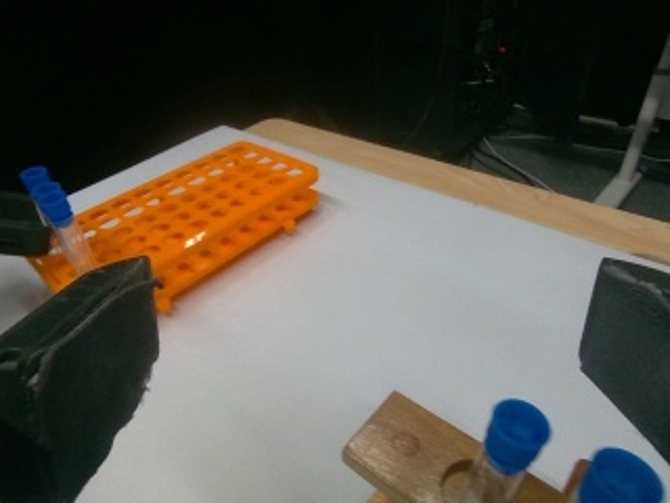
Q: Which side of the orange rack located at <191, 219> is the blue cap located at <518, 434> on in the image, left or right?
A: right
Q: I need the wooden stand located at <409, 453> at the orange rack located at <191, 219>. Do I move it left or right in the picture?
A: left
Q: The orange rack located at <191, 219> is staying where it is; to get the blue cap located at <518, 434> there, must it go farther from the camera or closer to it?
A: farther
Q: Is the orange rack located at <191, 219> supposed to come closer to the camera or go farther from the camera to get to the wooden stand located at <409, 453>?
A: closer
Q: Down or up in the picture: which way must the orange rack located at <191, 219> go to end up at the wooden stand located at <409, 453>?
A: down
